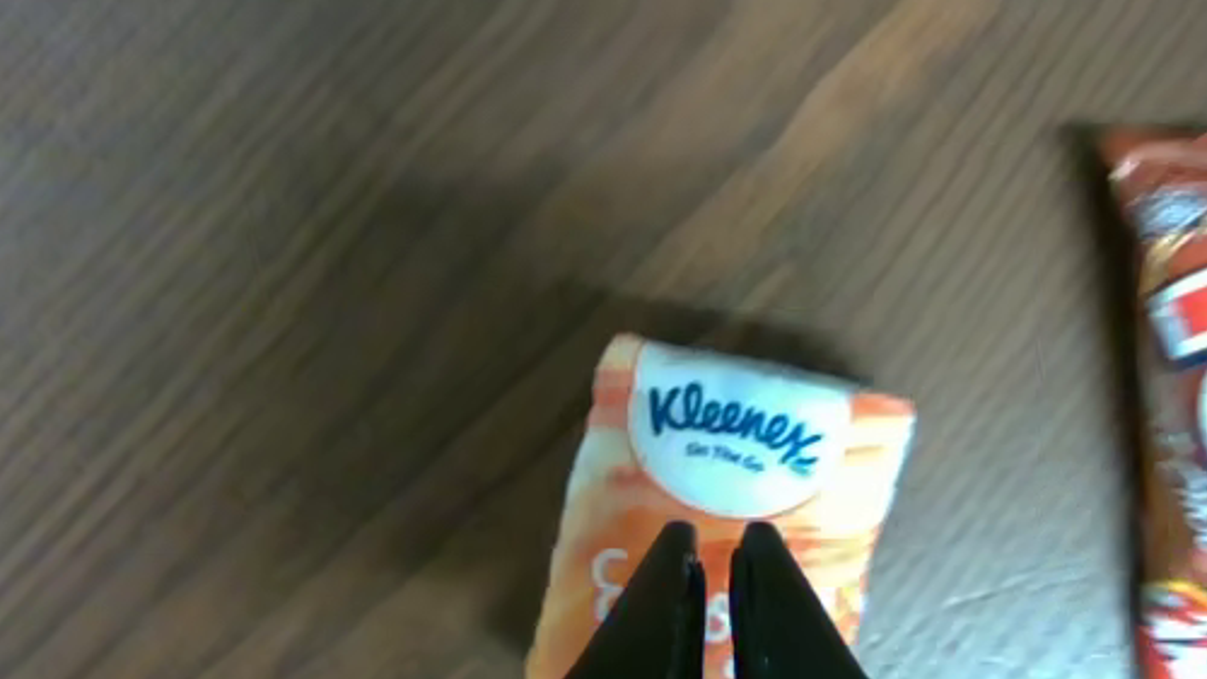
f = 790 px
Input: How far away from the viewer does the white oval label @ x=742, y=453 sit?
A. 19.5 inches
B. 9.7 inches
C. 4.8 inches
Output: C. 4.8 inches
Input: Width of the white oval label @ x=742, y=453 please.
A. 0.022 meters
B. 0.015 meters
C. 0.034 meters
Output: C. 0.034 meters
